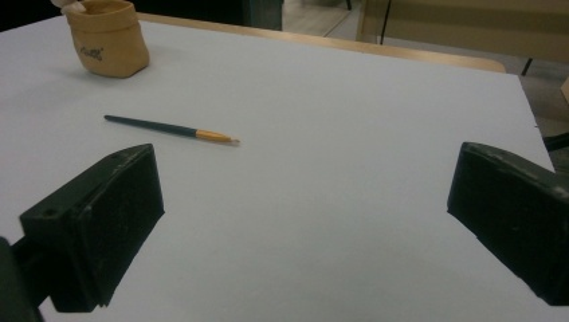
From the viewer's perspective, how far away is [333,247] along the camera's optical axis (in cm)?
18.7

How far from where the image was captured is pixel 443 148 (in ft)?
0.85

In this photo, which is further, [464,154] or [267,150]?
[267,150]

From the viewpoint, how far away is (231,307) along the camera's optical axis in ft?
0.53

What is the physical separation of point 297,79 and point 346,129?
11.8cm

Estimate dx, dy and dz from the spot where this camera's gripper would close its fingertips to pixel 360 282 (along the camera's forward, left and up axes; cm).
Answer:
(5.7, -3.5, -6.4)

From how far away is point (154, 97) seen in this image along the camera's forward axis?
0.34 metres

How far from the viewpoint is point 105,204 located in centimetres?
6.3

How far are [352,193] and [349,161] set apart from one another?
1.48 inches

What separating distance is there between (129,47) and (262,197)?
0.922 ft

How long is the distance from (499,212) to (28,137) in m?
0.37

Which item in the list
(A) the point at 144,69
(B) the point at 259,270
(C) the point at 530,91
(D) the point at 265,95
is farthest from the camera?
(C) the point at 530,91

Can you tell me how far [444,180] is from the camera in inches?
9.03

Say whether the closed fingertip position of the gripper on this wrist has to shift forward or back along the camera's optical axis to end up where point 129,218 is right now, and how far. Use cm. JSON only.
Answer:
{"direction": "back", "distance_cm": 4.0}

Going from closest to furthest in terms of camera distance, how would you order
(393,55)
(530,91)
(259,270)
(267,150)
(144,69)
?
(259,270) < (267,150) < (144,69) < (393,55) < (530,91)

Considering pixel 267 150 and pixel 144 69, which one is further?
pixel 144 69

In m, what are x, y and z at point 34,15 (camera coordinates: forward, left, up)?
(1.071, 0.922, 0.537)

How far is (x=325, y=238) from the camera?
19.3 centimetres

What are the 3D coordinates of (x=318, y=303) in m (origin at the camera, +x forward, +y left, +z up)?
(0.161, -0.019, -0.079)

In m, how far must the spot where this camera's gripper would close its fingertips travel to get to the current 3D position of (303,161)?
0.14

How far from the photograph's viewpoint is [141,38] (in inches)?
14.80

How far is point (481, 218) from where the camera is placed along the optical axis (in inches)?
3.04

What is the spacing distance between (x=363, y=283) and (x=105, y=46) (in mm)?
376

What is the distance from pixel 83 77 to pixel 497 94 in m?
0.51

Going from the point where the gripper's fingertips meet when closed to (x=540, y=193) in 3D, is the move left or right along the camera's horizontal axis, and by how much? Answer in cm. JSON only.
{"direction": "right", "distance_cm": 4.6}

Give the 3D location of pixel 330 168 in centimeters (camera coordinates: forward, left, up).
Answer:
(24.3, -3.9, -0.6)
